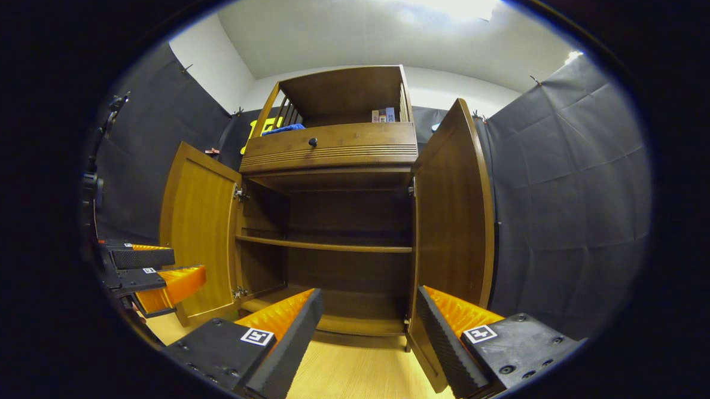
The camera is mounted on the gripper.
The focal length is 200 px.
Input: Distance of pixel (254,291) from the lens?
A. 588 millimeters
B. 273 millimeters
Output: A
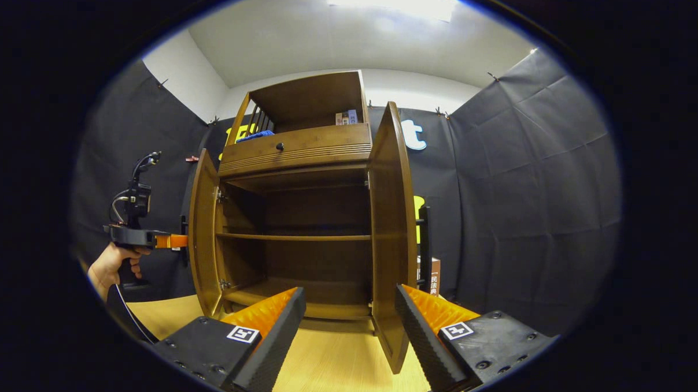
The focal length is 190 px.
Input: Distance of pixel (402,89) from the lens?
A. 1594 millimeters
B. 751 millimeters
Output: A
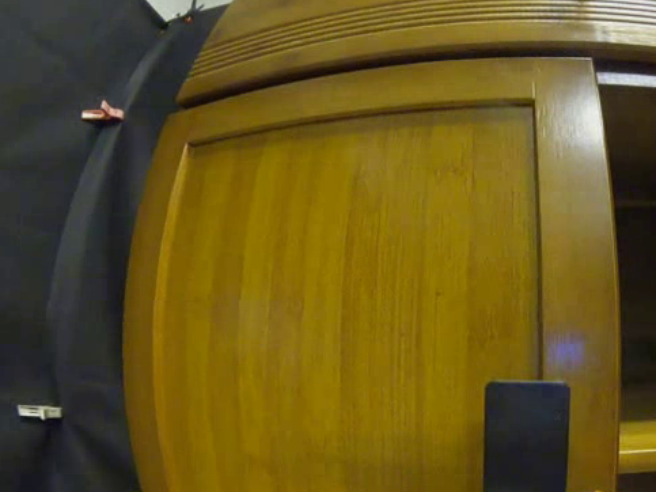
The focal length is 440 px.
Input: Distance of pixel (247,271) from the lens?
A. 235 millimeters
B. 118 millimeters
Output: A
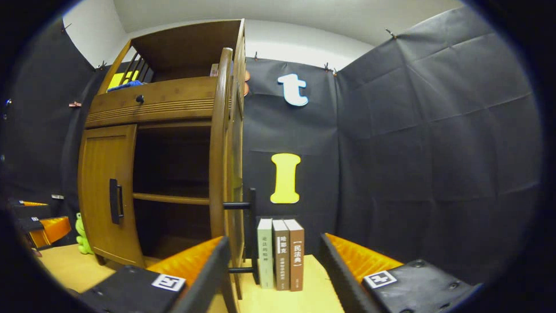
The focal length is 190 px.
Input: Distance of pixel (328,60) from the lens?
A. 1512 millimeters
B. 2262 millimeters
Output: A
